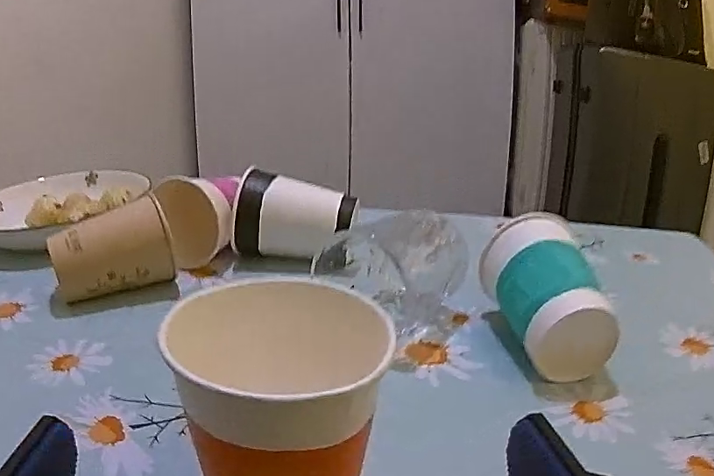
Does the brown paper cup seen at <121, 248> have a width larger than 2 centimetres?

yes

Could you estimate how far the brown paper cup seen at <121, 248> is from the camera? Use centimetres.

roughly 37.1 centimetres

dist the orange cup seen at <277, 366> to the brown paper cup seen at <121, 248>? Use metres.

roughly 0.212 metres

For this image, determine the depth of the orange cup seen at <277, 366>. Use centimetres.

roughly 20.1 centimetres

